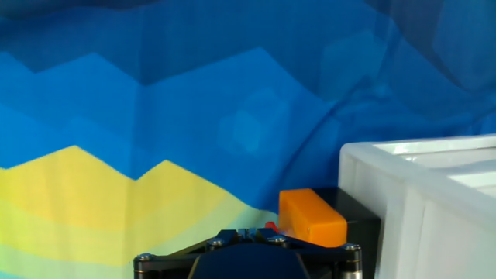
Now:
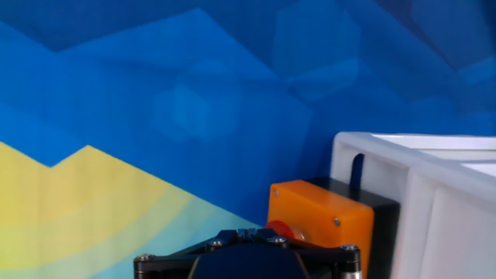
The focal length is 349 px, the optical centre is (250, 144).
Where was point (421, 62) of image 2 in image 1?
[463, 78]
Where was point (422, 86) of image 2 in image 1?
[464, 98]
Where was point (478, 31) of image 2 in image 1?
out of view
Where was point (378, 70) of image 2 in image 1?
[427, 87]
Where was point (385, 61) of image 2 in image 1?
[433, 80]
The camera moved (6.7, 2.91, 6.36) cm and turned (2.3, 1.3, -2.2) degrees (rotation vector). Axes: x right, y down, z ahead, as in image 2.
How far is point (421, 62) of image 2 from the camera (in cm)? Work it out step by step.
In image 1: (463, 78)
Lens distortion: small
Corrected for the turn = (463, 78) rotated by (-2.3, -1.3, 2.2) degrees = (453, 101)
Shift in y = 101 - 62 = 39 px
Pixels from centre = 101 - 144 = -43 px
Depth = (focal length * move down - pixels from centre * move ahead) / shift = (349 * 2.91 - (-43) * 6.36) / 39 = (1015.59 - (-273.48)) / 39 = 1289.07 / 39 = 33.1 cm
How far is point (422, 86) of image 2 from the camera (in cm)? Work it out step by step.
In image 1: (464, 98)
Lens distortion: small
Corrected for the turn = (464, 98) rotated by (-2.3, -1.3, 2.2) degrees = (454, 121)
Shift in y = 121 - 86 = 35 px
Pixels from centre = 121 - 144 = -23 px
Depth = (focal length * move down - pixels from centre * move ahead) / shift = (349 * 2.91 - (-23) * 6.36) / 35 = (1015.59 - (-146.28)) / 35 = 1161.87 / 35 = 33.2 cm
